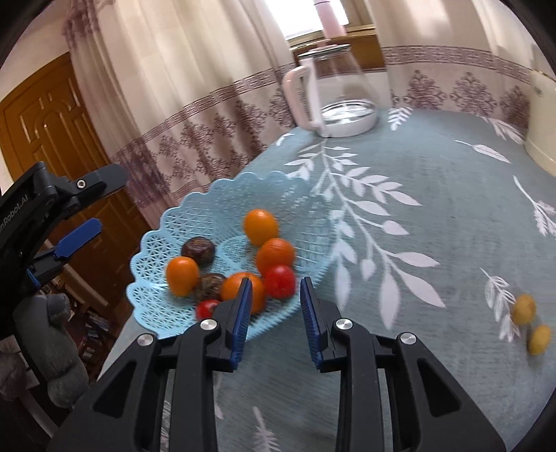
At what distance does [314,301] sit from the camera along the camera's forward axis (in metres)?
0.094

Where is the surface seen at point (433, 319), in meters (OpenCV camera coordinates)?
(0.122, 0.070, 0.122)

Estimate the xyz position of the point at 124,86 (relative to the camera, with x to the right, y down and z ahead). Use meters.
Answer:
(-0.832, -0.777, 0.744)

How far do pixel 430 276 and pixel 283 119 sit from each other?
24.06 inches

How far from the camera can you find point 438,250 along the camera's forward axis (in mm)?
159

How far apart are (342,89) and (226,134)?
19.31 inches

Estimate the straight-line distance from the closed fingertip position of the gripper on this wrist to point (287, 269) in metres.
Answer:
0.038

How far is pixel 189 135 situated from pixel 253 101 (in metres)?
0.438

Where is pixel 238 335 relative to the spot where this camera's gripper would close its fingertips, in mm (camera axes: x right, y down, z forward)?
(-16, 6, -51)

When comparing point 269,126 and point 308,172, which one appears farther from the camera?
point 269,126

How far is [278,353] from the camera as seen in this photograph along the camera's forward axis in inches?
5.86

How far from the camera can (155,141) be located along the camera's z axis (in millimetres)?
972

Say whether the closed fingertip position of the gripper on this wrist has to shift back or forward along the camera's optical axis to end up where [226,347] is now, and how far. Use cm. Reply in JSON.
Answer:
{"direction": "back", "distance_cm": 5.9}

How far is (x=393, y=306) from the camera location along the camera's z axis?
0.144 metres

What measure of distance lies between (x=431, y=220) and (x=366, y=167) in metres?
0.133

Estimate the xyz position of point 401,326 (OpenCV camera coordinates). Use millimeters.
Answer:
(95, 74, 130)

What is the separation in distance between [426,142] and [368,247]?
0.248 m

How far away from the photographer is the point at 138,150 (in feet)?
3.588

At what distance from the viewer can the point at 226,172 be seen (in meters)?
0.849

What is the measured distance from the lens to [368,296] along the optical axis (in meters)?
0.160

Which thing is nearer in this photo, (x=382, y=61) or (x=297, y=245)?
(x=297, y=245)

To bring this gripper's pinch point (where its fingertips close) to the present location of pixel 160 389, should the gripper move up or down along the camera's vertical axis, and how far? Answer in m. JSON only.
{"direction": "down", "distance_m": 0.021}

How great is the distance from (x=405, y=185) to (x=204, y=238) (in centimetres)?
25.9

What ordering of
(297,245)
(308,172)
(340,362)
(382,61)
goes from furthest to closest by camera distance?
(382,61) > (308,172) > (297,245) > (340,362)

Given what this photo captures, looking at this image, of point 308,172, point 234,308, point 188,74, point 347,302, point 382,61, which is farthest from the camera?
point 188,74

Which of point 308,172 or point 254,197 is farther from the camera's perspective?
point 308,172

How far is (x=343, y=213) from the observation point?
0.781 feet
